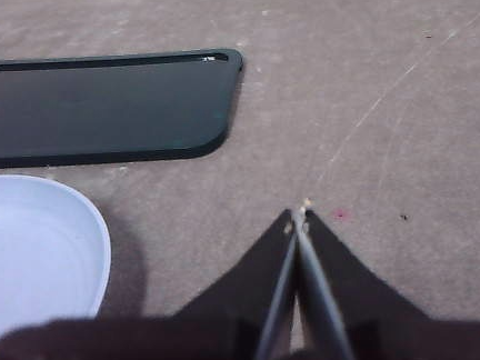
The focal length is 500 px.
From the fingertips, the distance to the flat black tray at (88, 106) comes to 33.3cm.
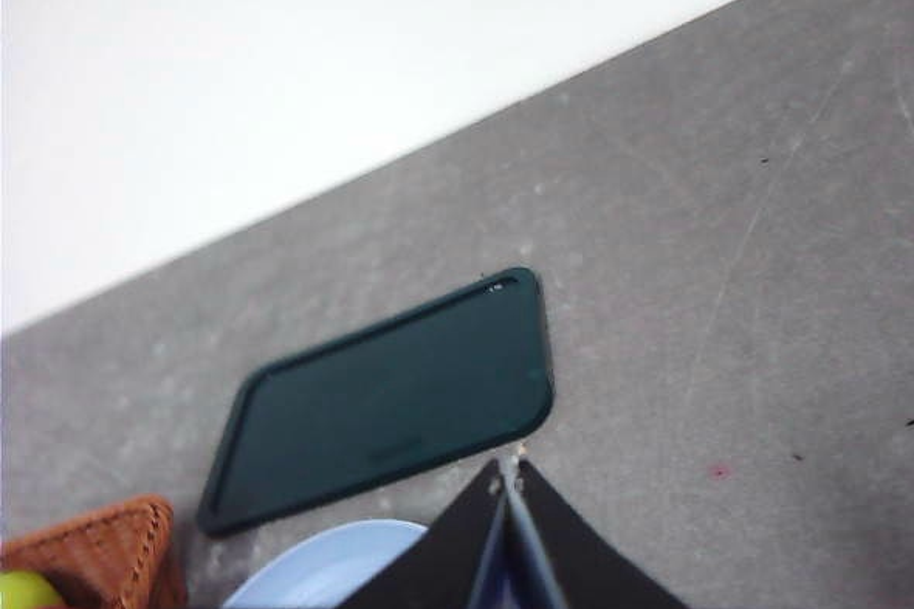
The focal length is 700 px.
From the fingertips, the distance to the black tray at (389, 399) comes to 36.5cm.
